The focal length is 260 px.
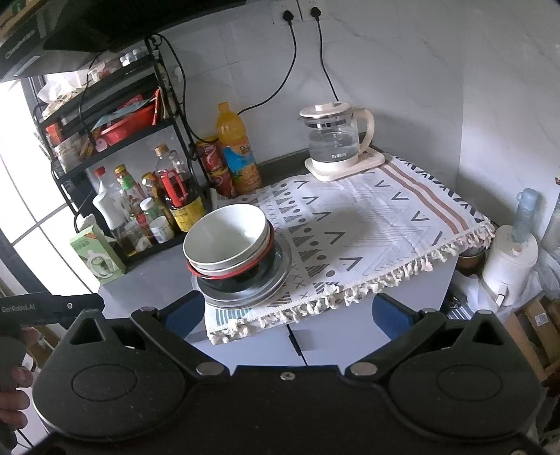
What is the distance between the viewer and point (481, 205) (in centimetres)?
103.7

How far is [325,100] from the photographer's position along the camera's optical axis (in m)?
0.77

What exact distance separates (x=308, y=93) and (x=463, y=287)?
88.5 centimetres

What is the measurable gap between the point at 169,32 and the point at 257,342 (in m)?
0.84

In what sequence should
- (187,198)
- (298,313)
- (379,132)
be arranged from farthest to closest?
(379,132) > (187,198) > (298,313)

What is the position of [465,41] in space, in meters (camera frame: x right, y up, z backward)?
(0.756, 0.805, -0.681)

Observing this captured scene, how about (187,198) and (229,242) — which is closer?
(229,242)

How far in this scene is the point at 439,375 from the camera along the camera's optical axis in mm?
48

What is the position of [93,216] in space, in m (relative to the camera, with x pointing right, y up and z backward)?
(-0.638, 0.045, -0.678)

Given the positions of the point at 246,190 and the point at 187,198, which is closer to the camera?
the point at 187,198

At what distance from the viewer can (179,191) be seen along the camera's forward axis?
61.0 cm

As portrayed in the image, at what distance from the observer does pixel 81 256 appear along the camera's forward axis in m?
0.54

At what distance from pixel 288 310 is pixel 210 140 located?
52.9cm

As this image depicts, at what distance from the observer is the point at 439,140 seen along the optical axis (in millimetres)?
990

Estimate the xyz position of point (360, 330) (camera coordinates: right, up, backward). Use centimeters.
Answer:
(19.2, -26.5, -63.3)

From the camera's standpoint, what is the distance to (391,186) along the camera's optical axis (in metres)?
0.65

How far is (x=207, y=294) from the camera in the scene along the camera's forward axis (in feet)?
1.44

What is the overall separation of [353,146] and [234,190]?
383 mm

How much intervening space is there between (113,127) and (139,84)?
6.99 inches

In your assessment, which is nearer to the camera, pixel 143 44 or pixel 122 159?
pixel 143 44

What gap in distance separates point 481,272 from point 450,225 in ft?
1.90

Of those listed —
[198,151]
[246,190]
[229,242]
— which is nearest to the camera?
[229,242]

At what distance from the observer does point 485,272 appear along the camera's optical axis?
2.590ft
